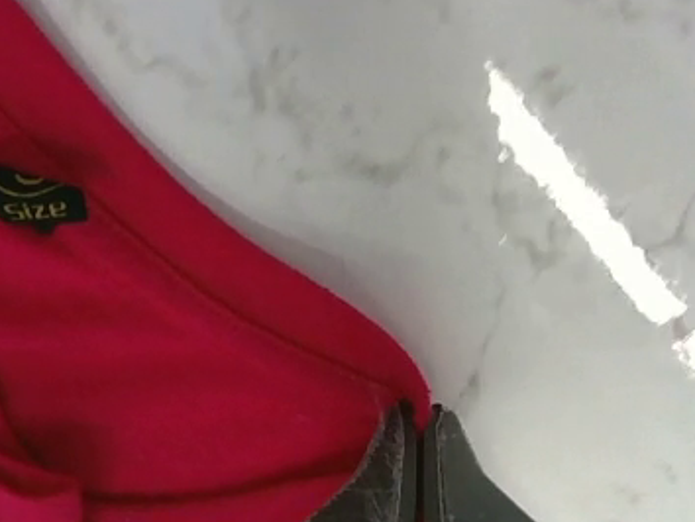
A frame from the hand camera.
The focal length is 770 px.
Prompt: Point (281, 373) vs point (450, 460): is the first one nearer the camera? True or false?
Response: False.

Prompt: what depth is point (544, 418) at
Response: 0.154 meters.

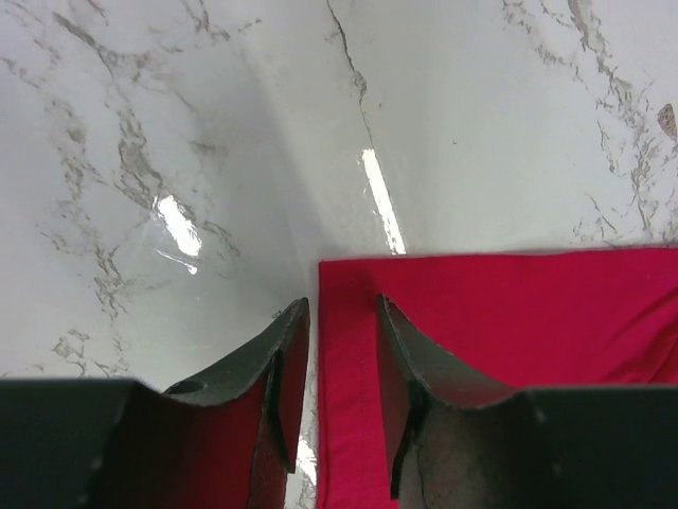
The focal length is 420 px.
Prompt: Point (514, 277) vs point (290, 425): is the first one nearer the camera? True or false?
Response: False.

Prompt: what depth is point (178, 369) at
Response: 0.150 meters.

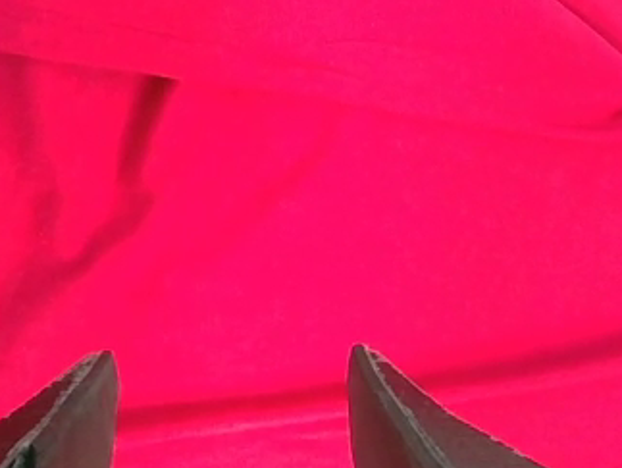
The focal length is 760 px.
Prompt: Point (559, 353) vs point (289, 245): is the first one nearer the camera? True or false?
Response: False.

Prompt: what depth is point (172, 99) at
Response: 0.272 meters.

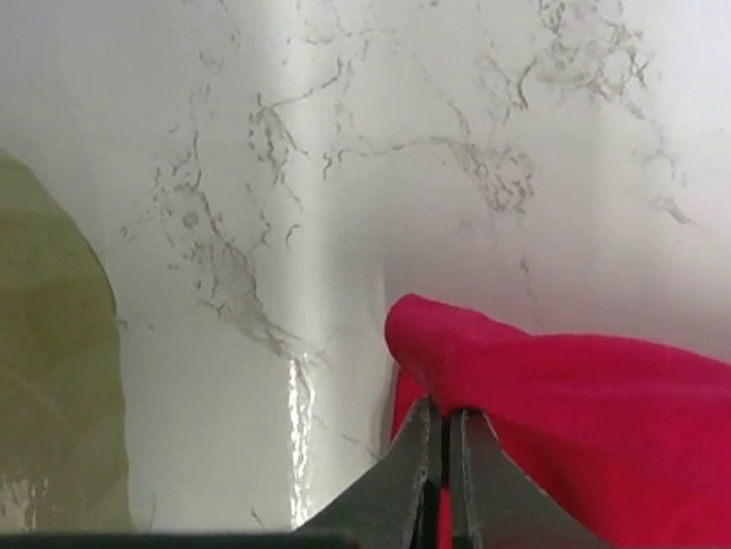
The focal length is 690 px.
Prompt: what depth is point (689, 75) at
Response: 0.198 meters.

